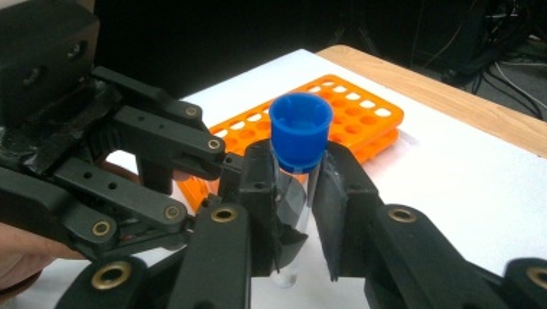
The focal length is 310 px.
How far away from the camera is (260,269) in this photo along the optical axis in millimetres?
86

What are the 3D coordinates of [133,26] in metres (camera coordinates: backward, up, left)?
(-0.935, 0.391, 0.428)

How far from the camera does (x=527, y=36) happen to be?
1712 millimetres

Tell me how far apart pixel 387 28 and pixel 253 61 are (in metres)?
0.66

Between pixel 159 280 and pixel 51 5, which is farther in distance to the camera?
pixel 51 5

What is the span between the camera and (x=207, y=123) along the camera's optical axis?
1.464ft

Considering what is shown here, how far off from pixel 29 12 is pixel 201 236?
110mm

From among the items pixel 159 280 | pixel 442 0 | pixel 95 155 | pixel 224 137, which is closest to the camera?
pixel 159 280

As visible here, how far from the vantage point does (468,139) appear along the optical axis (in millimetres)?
368

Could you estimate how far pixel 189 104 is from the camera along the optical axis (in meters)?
0.15

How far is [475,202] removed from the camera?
0.30m

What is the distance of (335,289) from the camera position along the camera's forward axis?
0.839ft

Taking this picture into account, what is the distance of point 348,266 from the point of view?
0.08m

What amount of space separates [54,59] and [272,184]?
0.10 metres

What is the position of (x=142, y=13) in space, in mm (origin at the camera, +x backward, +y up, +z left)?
(-934, 430, 401)

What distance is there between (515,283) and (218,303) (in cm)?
5.1

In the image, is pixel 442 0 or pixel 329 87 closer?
pixel 329 87

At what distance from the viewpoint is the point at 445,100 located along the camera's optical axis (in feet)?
1.52

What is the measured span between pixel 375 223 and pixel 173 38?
3.658 ft

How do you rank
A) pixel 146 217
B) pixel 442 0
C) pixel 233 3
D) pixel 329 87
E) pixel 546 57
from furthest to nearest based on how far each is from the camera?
pixel 546 57 → pixel 442 0 → pixel 233 3 → pixel 329 87 → pixel 146 217

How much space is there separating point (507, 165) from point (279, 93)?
0.30 metres

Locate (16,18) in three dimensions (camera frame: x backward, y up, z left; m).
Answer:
(-0.104, 0.047, 0.089)

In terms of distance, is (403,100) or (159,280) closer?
(159,280)
